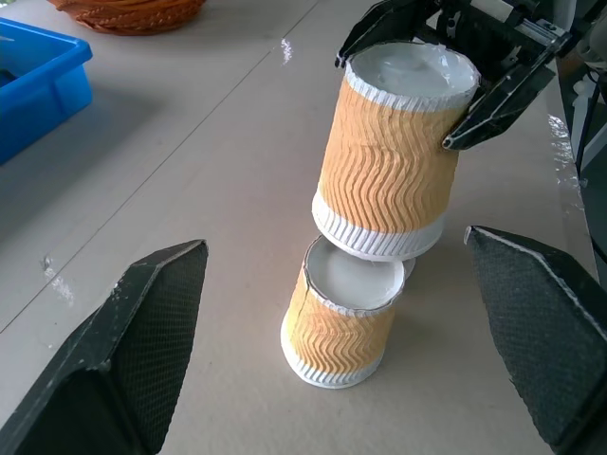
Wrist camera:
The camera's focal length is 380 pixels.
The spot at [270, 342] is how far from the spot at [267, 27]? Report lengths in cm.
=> 47.5 centimeters
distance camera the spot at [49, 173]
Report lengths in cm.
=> 33.3 centimeters
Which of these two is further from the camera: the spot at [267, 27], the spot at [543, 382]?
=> The spot at [267, 27]
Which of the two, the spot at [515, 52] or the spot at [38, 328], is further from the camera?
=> The spot at [38, 328]
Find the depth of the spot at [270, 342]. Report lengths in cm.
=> 24.6 centimeters
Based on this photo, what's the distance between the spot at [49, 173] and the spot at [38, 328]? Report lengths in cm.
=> 15.5 centimeters
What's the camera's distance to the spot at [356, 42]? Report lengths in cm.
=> 18.5 centimeters
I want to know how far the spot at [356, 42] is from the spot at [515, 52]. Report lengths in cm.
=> 7.7 centimeters
